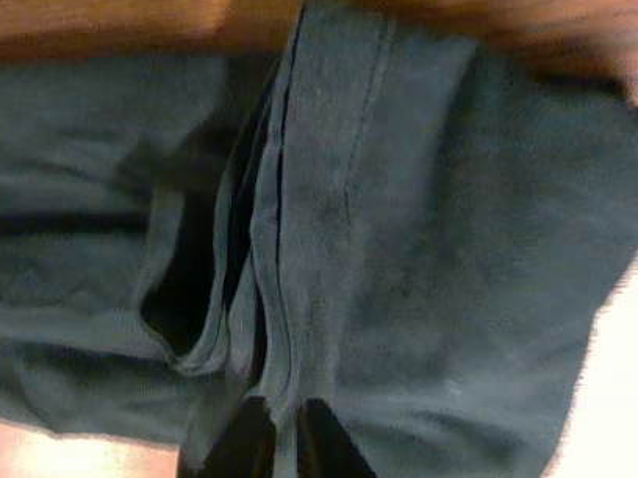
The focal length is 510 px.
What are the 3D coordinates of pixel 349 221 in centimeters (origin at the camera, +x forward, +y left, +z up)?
(15.0, -0.9, 0.5)

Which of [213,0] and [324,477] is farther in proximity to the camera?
[213,0]

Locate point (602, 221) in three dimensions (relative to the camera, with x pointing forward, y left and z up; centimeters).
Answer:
(13.4, -7.2, 0.5)

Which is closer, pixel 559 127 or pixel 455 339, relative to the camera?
pixel 559 127

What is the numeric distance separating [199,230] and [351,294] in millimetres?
59

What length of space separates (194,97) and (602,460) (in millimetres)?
206

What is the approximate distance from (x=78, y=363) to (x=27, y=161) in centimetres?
9.3

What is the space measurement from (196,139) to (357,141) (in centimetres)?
6.3

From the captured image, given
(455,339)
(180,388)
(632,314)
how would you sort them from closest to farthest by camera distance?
(455,339)
(632,314)
(180,388)

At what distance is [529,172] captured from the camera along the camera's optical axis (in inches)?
5.36

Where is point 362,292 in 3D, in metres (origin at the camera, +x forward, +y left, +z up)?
(0.159, -0.013, -0.017)

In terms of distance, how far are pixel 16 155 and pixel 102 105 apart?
0.150 ft

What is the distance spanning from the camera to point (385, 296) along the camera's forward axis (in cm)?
15.8

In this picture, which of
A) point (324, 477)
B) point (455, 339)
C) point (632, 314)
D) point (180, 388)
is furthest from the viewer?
point (180, 388)

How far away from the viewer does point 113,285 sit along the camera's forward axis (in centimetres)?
19.2

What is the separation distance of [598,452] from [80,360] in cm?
21.9

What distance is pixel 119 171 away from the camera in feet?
0.610

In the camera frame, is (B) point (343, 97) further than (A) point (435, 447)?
No

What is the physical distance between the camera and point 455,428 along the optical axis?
0.187 m

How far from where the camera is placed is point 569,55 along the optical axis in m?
0.151

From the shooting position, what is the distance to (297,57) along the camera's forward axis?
0.442ft

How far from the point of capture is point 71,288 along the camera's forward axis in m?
0.193

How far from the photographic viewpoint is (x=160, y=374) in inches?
8.44
